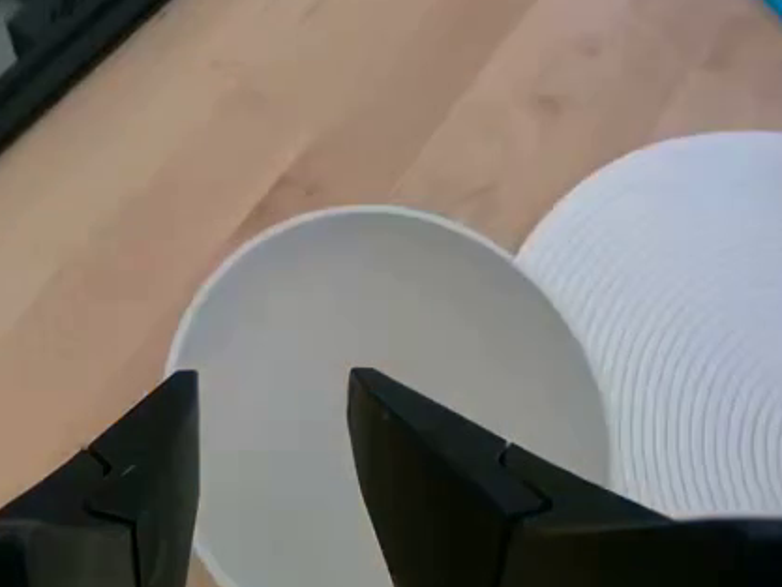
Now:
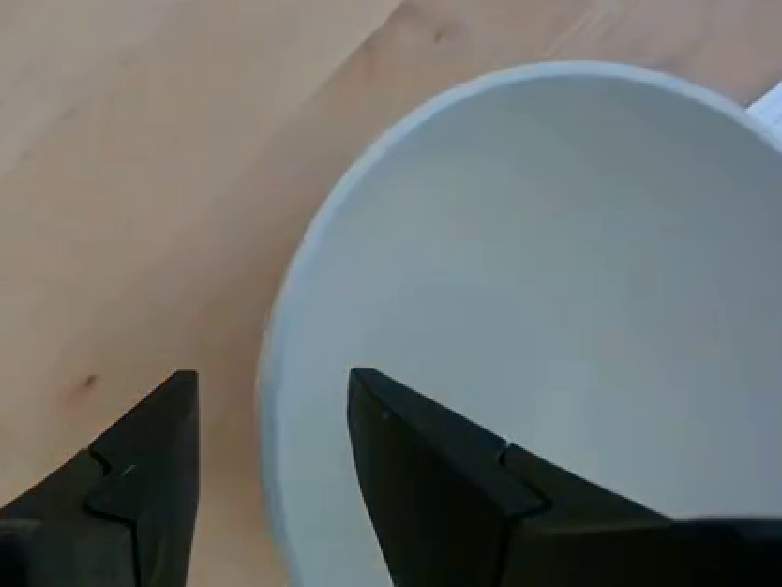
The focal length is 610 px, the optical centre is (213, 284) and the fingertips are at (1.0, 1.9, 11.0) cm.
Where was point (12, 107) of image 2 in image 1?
[29, 269]
